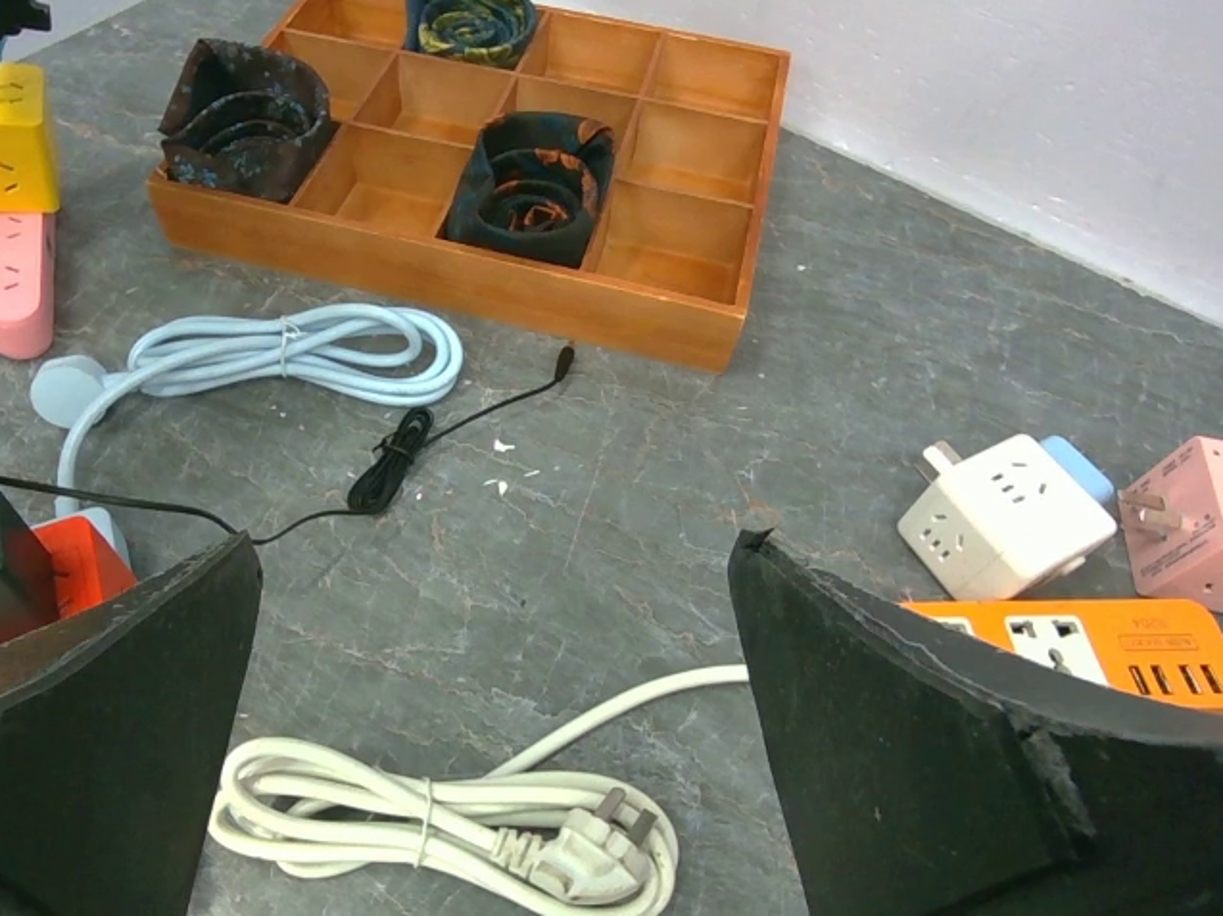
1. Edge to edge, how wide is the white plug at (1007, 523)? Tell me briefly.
The white plug at (1007, 523): about 7.2 centimeters.
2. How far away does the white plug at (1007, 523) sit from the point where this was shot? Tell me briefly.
It's roughly 35.5 centimeters from the lens.
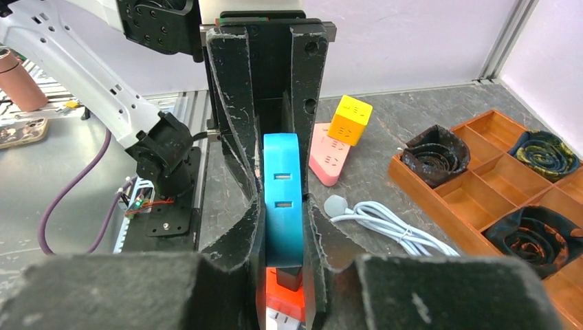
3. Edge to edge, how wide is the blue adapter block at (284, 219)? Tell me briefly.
The blue adapter block at (284, 219): about 1.6 centimeters.
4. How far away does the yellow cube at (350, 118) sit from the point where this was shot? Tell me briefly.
It's roughly 51.7 centimeters from the lens.
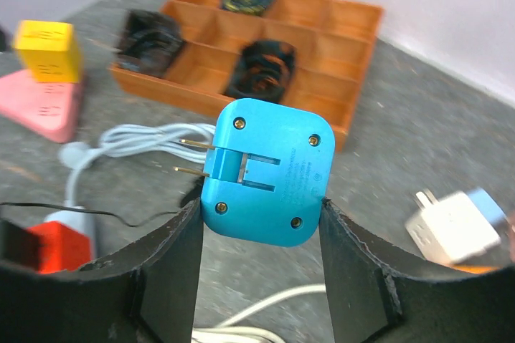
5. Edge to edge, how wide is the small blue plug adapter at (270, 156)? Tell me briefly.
The small blue plug adapter at (270, 156): about 5.7 centimeters.
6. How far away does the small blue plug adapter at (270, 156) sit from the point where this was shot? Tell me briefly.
It's roughly 14.3 centimeters from the lens.
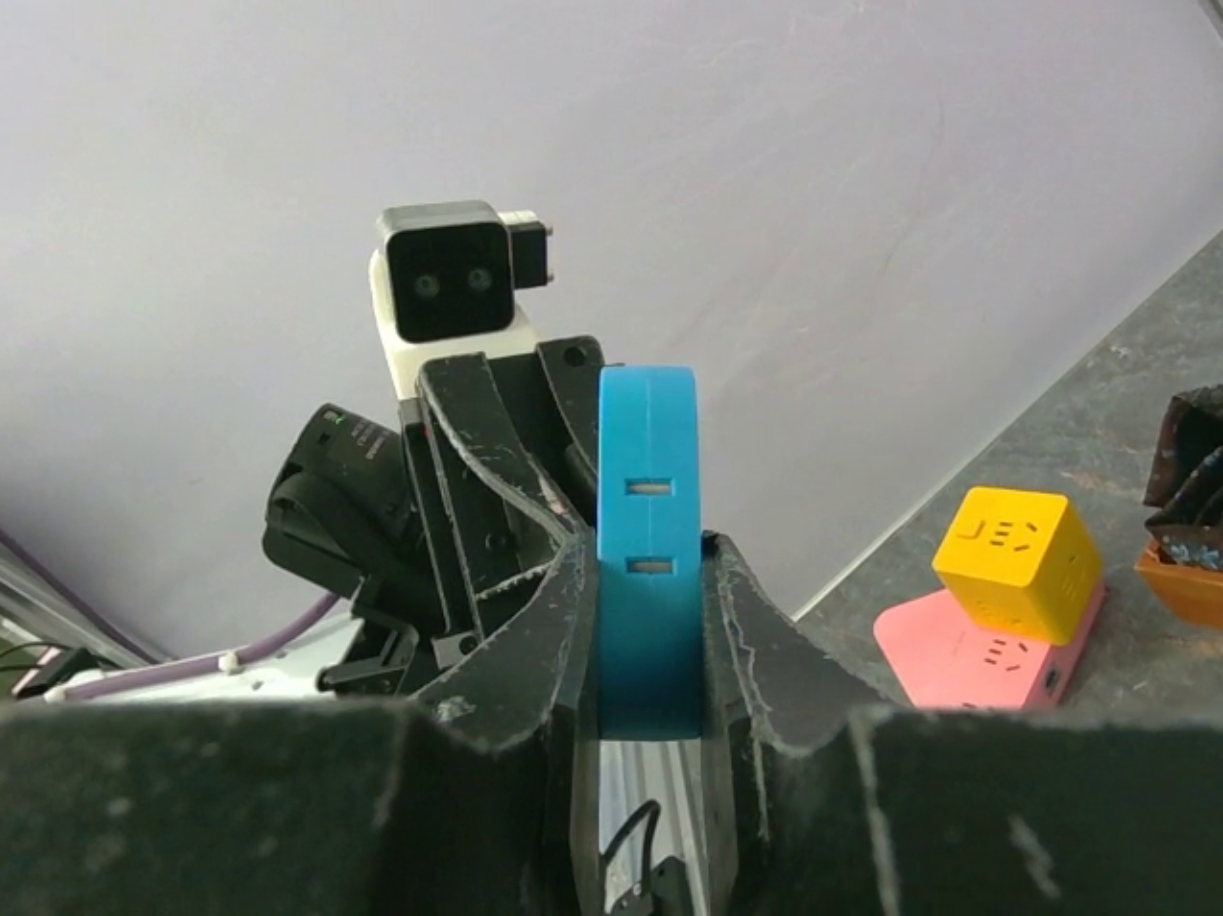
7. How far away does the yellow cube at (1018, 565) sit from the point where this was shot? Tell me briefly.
It's roughly 42.4 centimeters from the lens.
